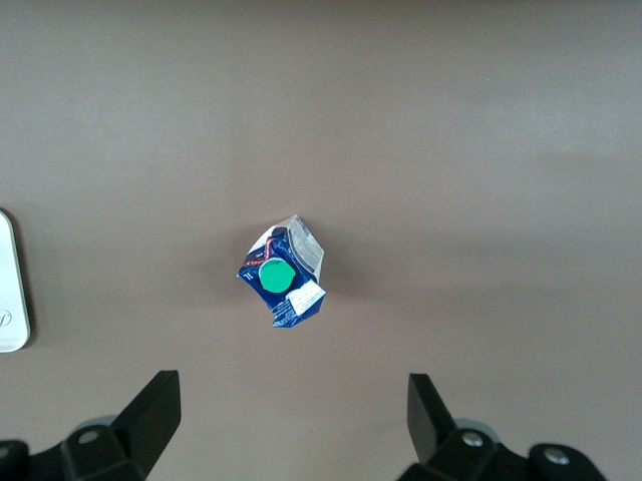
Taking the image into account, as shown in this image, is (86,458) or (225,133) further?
(225,133)

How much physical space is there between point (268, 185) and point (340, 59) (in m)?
0.197

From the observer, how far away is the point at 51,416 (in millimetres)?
610

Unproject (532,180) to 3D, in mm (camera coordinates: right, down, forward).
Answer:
(301, -89, 557)

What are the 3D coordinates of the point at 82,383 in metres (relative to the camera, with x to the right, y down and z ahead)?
(-0.376, 0.221, 0.600)

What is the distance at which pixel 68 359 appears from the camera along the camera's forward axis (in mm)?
593

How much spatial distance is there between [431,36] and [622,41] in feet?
0.856

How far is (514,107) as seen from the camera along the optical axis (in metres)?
0.538

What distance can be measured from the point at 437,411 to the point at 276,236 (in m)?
0.321

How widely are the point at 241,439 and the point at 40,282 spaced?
39.1 cm

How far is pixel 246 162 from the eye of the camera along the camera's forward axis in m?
0.544

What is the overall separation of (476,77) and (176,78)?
0.410m

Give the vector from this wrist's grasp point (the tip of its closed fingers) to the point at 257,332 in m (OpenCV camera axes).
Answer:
(-0.090, 0.078, 0.427)

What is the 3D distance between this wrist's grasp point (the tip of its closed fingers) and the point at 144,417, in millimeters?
63

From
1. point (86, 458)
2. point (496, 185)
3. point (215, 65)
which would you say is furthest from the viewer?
point (496, 185)

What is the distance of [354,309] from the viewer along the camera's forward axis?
1.928 feet

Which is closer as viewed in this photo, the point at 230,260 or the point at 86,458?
the point at 86,458

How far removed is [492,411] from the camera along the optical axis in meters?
0.625

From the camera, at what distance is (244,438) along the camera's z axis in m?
0.624

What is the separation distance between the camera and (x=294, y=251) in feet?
1.498

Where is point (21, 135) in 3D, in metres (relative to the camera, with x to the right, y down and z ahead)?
(-0.416, -0.147, 0.530)

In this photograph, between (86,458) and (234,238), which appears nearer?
(86,458)

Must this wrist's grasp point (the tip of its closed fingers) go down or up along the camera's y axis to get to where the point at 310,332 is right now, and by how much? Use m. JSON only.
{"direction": "down", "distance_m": 0.078}

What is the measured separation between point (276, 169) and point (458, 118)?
10.43 inches

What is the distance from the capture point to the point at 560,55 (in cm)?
52.6

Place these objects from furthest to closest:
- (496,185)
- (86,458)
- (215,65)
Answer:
1. (496,185)
2. (215,65)
3. (86,458)

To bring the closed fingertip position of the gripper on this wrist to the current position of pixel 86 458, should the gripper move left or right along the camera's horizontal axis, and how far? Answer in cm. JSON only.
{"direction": "left", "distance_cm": 5.0}
